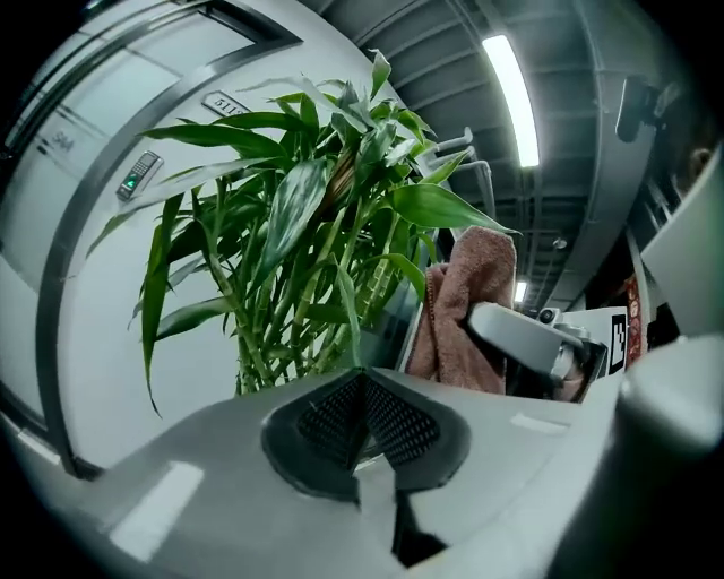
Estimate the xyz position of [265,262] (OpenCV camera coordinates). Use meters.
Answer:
(-0.083, -0.022, 0.136)

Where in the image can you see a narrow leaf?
[342,307]

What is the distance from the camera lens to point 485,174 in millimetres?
1270

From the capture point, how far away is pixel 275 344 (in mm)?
249

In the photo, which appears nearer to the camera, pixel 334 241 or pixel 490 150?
pixel 334 241

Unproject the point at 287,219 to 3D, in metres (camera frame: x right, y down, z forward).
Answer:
(-0.064, -0.060, 0.137)

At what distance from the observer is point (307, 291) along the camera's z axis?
0.22m

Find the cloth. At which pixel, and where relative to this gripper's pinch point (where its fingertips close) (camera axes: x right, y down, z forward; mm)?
[466, 303], offset (62, -43, -8)

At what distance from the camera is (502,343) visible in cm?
9.0

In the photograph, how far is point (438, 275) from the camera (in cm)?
12.7

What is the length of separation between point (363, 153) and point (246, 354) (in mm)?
344

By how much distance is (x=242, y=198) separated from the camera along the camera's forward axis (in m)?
0.20

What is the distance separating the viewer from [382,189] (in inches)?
10.87

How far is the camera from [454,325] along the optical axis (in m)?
0.10

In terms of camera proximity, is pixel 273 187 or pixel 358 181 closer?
pixel 358 181

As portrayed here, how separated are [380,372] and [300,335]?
161mm

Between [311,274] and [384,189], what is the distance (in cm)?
19.7

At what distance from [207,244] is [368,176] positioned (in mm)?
205

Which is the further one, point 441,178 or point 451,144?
point 451,144
